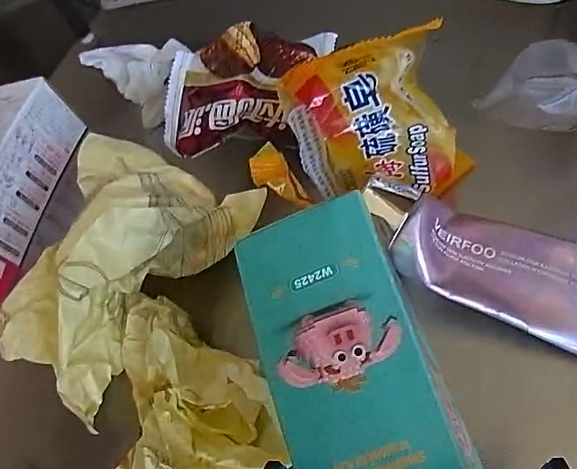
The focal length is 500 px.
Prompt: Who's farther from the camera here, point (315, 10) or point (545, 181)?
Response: point (315, 10)

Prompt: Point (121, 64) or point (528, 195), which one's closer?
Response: point (528, 195)

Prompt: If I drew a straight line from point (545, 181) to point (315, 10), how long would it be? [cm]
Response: 19.9 centimeters

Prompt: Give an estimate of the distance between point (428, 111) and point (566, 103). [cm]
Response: 6.4 centimeters

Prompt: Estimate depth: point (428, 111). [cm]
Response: 18.9 centimeters

